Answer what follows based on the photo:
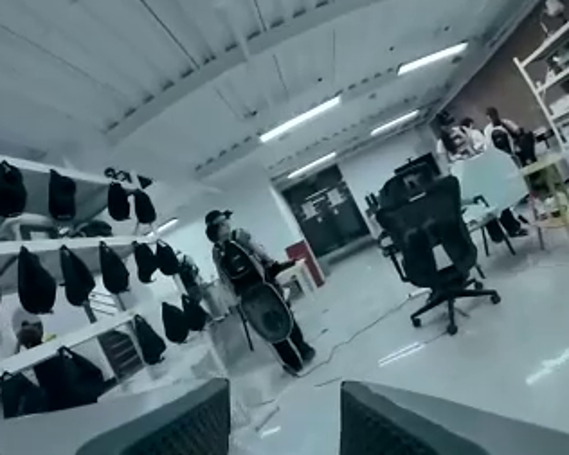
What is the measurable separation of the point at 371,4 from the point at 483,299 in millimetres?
2748

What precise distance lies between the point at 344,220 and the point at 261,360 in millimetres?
2913

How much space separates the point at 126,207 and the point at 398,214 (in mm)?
1643

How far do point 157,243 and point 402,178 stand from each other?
1605 millimetres

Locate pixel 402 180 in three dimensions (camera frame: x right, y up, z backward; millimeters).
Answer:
(654, 266, -1455)

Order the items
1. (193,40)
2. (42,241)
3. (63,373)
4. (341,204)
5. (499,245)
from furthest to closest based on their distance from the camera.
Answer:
(341,204) → (499,245) → (193,40) → (42,241) → (63,373)

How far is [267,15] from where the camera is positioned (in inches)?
84.33

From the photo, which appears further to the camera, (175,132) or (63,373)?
(175,132)

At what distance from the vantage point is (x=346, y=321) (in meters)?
2.719

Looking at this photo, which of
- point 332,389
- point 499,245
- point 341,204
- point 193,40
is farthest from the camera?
point 341,204

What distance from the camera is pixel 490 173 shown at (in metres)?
2.124

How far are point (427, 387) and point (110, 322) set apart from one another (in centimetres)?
161.1

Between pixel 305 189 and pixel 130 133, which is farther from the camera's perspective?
pixel 305 189

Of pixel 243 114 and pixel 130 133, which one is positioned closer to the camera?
pixel 130 133

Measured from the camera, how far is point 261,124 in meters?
4.124

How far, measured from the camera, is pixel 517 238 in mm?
2322

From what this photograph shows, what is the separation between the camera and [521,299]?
1.415m

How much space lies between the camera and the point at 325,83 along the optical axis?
144.58 inches

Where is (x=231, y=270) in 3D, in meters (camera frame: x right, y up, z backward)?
(-0.412, -0.332, -2.069)

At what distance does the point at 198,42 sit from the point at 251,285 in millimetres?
2144

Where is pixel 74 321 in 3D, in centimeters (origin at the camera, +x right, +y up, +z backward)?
(-297.9, -128.6, -315.6)

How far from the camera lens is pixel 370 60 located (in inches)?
137.07

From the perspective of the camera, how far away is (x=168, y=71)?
7.452ft
